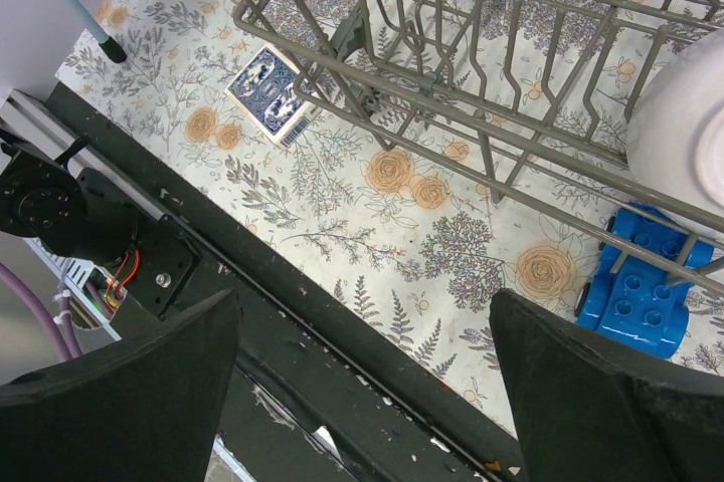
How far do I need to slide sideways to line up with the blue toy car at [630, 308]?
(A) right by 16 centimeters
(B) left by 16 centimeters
(A) right by 16 centimeters
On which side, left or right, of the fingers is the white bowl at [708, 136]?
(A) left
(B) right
(B) right
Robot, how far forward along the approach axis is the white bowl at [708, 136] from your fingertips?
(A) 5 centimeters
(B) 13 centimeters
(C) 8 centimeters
(C) 8 centimeters
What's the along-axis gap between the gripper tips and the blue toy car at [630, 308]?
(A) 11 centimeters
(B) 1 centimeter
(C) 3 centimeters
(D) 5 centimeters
(D) 5 centimeters
